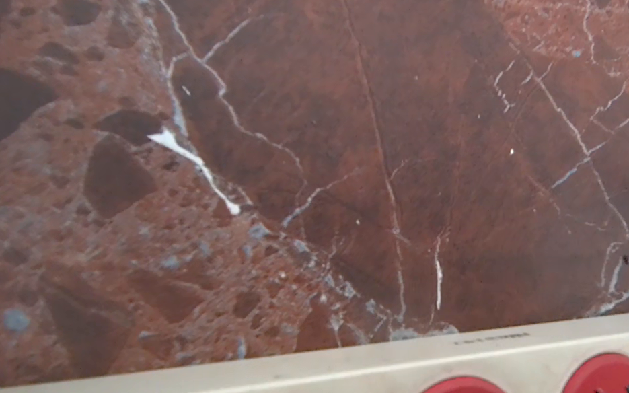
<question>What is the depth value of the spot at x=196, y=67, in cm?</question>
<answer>13.1 centimeters, roughly.</answer>
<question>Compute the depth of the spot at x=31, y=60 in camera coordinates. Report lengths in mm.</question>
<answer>Close to 126 millimeters.</answer>
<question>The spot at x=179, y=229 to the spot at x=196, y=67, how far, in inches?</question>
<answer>I get 1.6 inches.</answer>
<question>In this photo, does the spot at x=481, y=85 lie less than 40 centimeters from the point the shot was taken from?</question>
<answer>yes</answer>
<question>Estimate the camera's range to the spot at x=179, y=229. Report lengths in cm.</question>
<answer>Its depth is about 12.4 centimeters.</answer>
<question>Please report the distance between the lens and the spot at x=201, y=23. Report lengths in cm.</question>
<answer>Roughly 13.3 centimeters.</answer>
